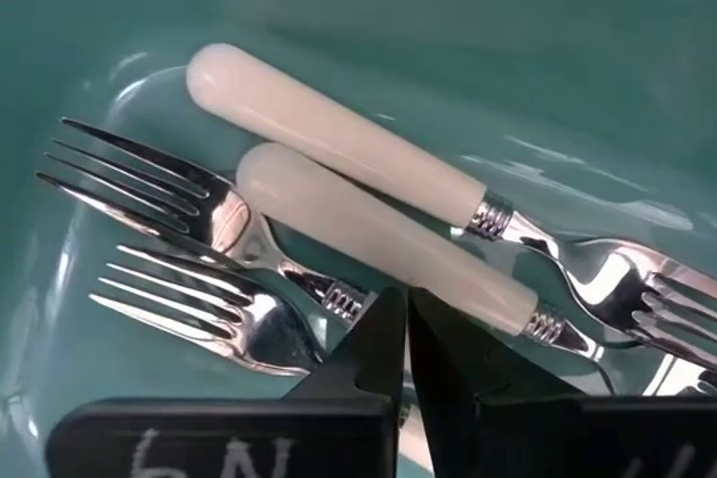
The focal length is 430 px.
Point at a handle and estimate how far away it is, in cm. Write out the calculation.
Pixel: (243, 90)
Edge pixels: (189, 63), (477, 206)
Size in pixels = sqrt((477 - 189)^2 + (206 - 63)^2) = 322 px
Physical size: about 9.1 cm
Depth = focal length * physical size / size in pixels = 430 * 9.1 / 322 = 12.2 cm
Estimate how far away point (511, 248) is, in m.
0.125
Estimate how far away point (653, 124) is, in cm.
12.3
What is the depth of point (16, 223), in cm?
13.8
